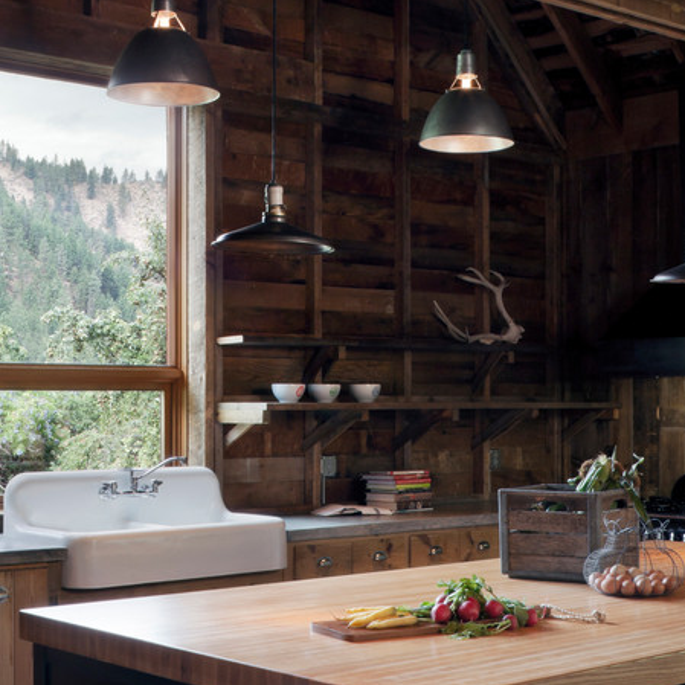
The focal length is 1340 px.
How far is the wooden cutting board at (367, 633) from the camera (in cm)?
285.0
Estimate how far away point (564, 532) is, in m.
3.625
